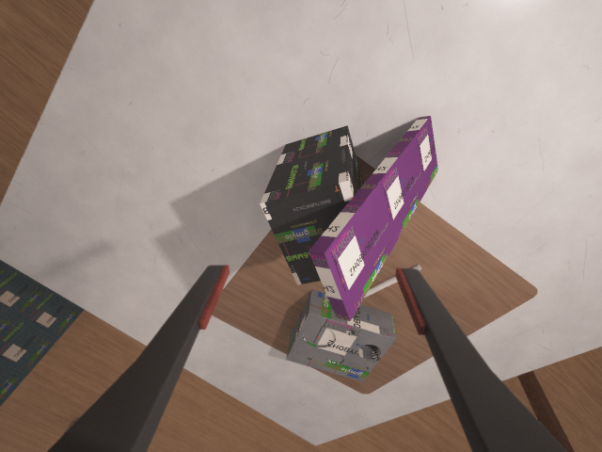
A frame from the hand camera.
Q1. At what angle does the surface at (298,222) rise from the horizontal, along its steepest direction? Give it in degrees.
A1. 0°

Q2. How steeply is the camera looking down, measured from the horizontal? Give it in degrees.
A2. 56°

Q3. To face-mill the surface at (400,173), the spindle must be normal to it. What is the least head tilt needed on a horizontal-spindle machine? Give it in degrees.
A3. 28°

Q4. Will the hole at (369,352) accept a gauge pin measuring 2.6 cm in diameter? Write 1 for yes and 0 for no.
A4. 1

